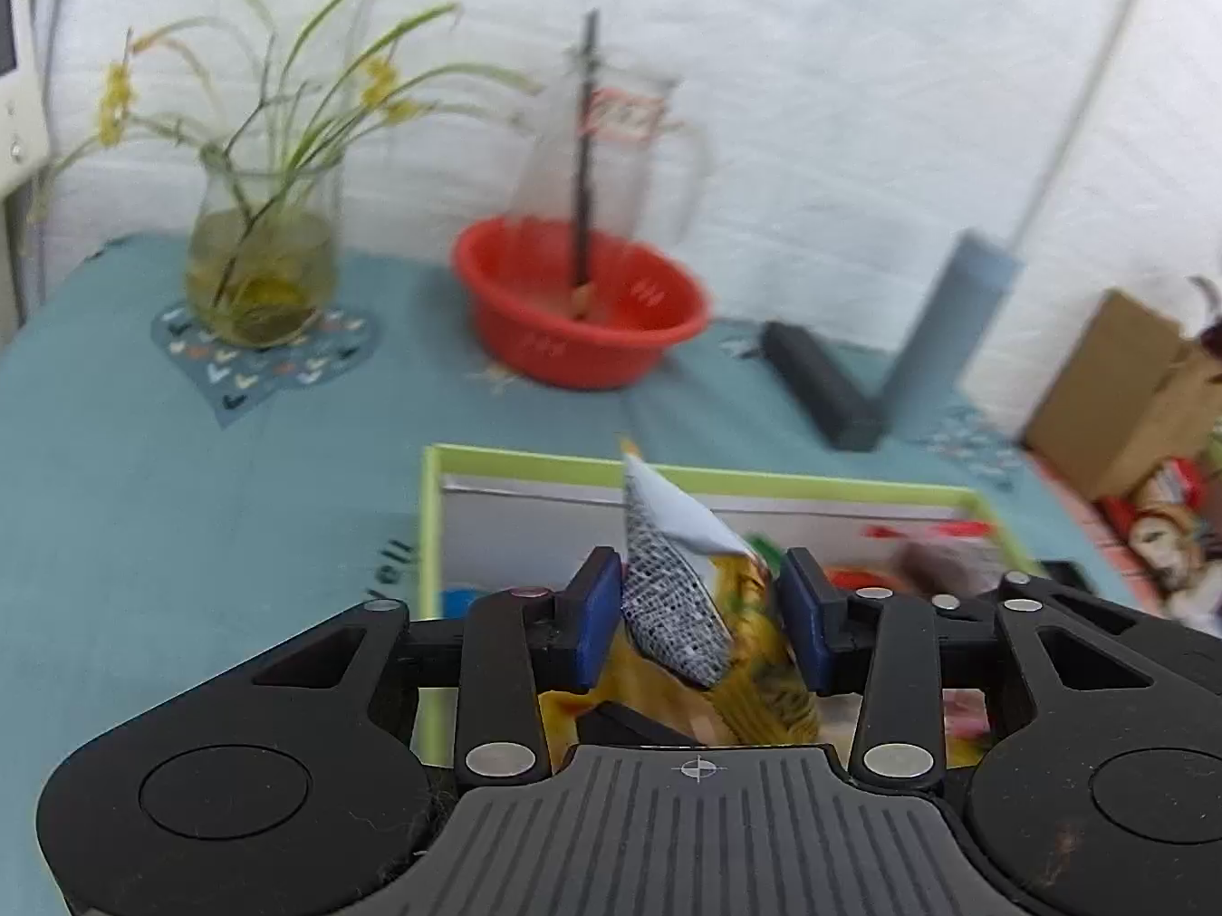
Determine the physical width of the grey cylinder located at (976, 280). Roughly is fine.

It's about 2in across.

